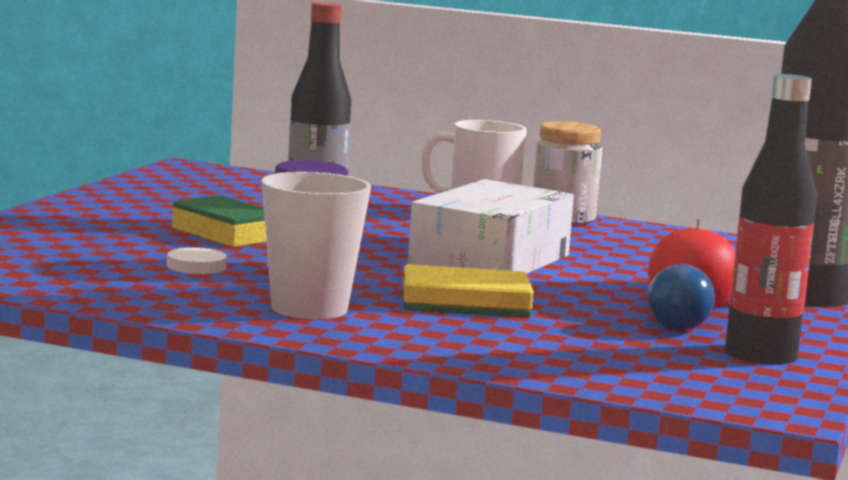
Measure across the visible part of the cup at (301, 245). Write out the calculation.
Actual span ≈ 7.7 cm
Endpoints: (267, 245), (359, 245)
Span in the image = 359 - 267 = 92 px
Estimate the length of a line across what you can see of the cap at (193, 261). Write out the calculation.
Actual span ≈ 5.3 cm
Endpoints: (167, 261), (226, 261)
Span in the image = 226 - 167 = 59 px
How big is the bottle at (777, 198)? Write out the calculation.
Actual span ≈ 23.4 cm
Endpoints: (759, 363), (792, 75)
Span in the image = √((792 - 759)² + (363 - 75)²) = 290 px
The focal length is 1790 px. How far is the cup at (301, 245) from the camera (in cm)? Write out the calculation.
Depth = focal length · actual span / span in the image = 1790 · 7.7 / 92 = 149.8 cm
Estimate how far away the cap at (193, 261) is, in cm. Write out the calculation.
Depth = focal length · actual span / span in the image = 1790 · 5.3 / 59 = 160.8 cm
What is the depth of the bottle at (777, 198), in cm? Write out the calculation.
Depth = focal length · actual span / span in the image = 1790 · 23.4 / 290 = 144.4 cm
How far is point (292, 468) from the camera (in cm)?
240.7
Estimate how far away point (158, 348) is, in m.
1.444
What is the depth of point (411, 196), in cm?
202.6
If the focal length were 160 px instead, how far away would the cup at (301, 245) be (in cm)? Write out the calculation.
Depth = focal length · actual span / span in the image = 160 · 7.7 / 92 = 13.4 cm
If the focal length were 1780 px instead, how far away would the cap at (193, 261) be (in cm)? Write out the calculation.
Depth = focal length · actual span / span in the image = 1780 · 5.3 / 59 = 159.9 cm
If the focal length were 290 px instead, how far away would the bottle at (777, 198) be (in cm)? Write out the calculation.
Depth = focal length · actual span / span in the image = 290 · 23.4 / 290 = 23.4 cm
